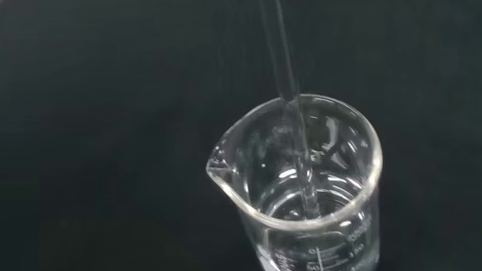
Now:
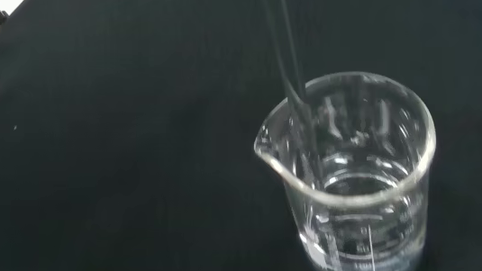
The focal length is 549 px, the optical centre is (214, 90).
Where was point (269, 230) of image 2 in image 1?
[229, 244]
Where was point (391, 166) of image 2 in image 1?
[345, 180]
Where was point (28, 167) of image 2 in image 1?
out of view
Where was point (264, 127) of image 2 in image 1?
[217, 147]
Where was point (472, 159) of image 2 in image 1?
[426, 172]
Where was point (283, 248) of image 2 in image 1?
[241, 262]
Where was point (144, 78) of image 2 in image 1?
[109, 90]
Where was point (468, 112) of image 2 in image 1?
[424, 125]
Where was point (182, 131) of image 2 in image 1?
[145, 145]
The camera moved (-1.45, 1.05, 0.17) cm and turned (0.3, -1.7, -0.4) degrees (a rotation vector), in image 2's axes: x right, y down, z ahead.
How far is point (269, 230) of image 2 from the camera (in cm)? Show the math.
Same point in image 1: (229, 244)
Lens distortion: small
Without the rotation = (229, 244) rotated by (-0.3, 1.7, 0.4) degrees = (244, 247)
Disparity in x = 244 - 269 = -25 px
Pixels from centre = 244 - 214 = 30 px
Depth = (focal length · move right - pixels from centre · move ahead) / disparity = (549 · (-1.45) - 30 · 0.17) / (-25) = (-796.05 - 5.1) / (-25) = -801.15 / (-25) = 32.0 cm
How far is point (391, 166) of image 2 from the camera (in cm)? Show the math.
Same point in image 1: (345, 180)
Lens distortion: small
Without the rotation = (345, 180) rotated by (-0.3, 1.7, 0.4) degrees = (362, 185)
Disparity in x = 362 - 391 = -29 px
Pixels from centre = 362 - 214 = 148 px
Depth = (focal length · move right - pixels from centre · move ahead) / disparity = (549 · (-1.45) - 148 · 0.17) / (-29) = (-796.05 - 25.16) / (-29) = -821.21 / (-29) = 28.3 cm
